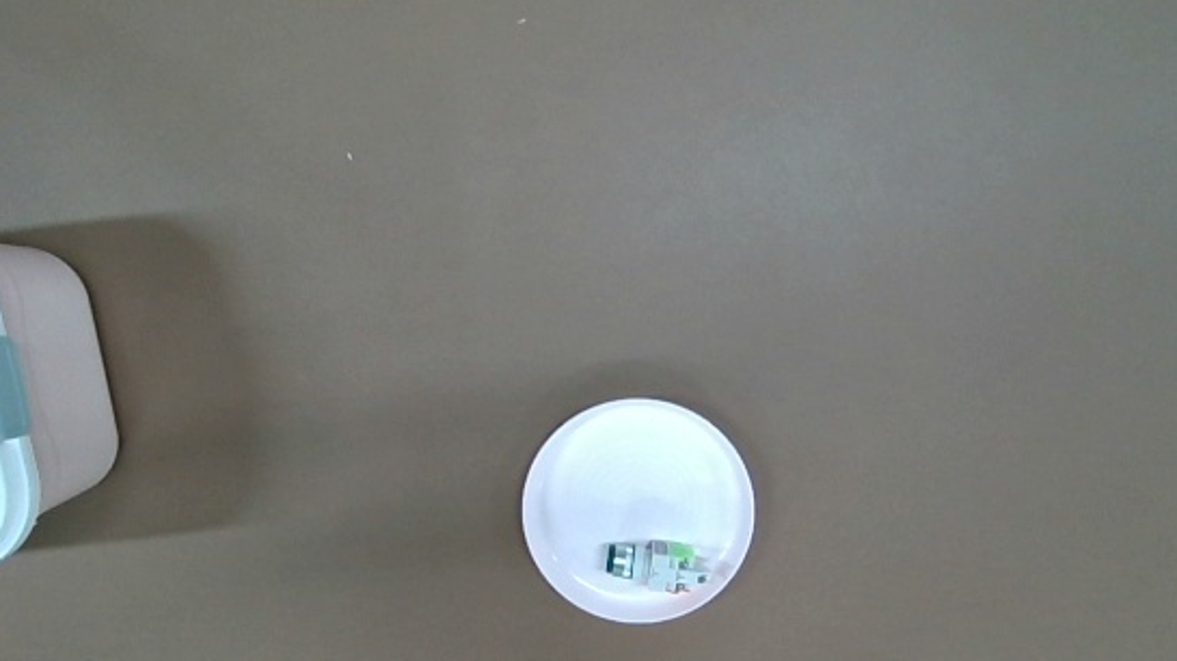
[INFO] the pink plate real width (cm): 18.6
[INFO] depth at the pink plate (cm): 67.5
